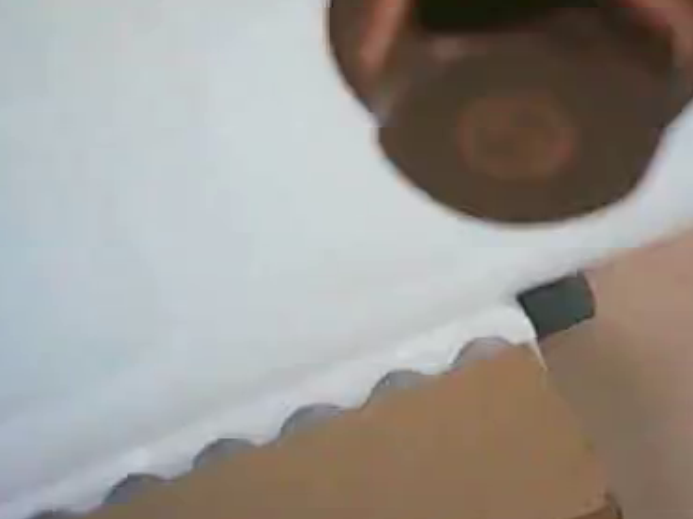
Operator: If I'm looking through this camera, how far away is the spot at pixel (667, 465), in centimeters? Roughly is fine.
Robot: 23
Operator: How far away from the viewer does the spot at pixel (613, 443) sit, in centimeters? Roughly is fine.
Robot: 23
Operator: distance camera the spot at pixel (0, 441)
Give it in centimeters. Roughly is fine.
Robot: 24
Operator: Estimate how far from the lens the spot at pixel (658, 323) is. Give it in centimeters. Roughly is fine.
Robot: 24
